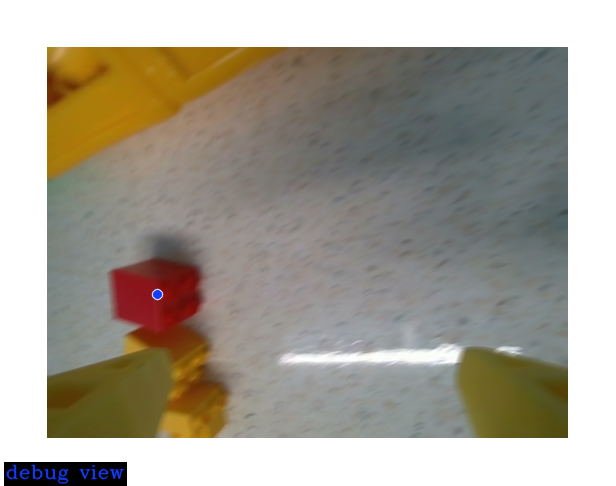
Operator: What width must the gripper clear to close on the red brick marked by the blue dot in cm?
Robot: 4.9 cm
